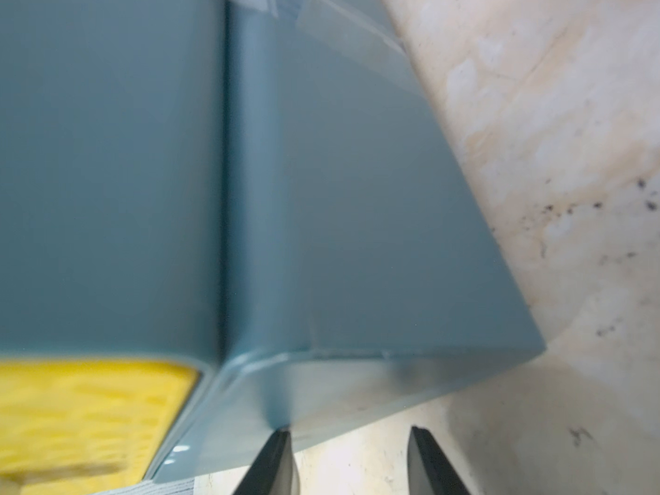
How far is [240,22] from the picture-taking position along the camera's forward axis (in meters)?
0.072

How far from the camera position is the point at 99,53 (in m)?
0.051

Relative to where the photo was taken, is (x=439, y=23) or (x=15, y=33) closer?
(x=15, y=33)

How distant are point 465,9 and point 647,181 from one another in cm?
8.6

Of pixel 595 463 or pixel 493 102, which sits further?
pixel 493 102

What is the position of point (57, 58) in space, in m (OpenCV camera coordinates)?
(-0.037, -0.024, 0.047)

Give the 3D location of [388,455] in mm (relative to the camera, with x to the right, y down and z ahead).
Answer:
(23, 74, 118)

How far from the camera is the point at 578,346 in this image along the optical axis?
6.7 centimetres

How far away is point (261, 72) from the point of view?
0.064 m

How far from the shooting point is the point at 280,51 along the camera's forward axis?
70mm

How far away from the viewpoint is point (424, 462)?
0.246 feet

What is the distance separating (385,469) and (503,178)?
0.349ft

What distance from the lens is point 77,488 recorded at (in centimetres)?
12.1

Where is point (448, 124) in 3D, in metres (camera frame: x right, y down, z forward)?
(0.043, -0.041, 0.111)

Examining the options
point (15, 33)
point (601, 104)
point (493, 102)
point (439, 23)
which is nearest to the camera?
point (15, 33)

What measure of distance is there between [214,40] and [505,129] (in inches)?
3.14

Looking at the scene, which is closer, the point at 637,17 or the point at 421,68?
the point at 637,17

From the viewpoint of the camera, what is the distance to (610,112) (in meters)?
0.068

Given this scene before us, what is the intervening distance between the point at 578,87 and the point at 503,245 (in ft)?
0.133

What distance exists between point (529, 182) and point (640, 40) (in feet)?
0.112

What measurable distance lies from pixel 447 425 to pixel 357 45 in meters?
0.112

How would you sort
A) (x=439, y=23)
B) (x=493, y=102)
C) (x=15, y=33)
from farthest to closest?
(x=439, y=23) → (x=493, y=102) → (x=15, y=33)

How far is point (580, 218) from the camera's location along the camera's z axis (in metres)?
0.071
